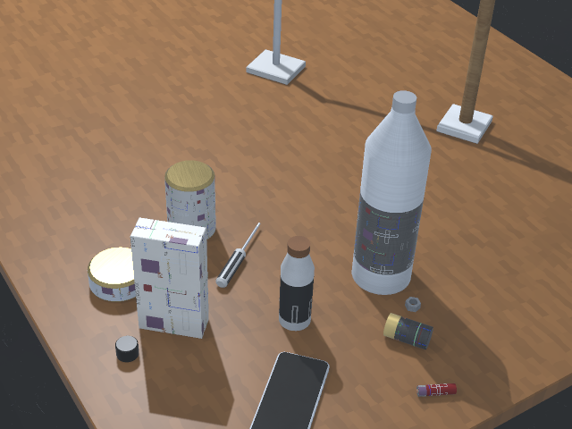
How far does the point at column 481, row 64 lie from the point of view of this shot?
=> 1.62 m
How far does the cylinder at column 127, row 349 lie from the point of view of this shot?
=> 1.25 m
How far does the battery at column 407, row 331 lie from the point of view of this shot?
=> 1.28 m
